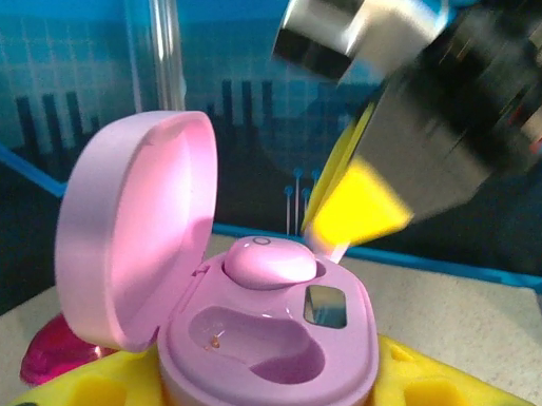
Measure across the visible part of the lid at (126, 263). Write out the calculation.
Actual size ~ 3.8 cm
Edges: (110, 346), (157, 112)
Size in the image = sqrt((157 - 110)**2 + (346 - 112)**2) = 239 px
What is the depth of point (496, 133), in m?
0.166
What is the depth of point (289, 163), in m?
0.797
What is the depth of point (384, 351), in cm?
7.5
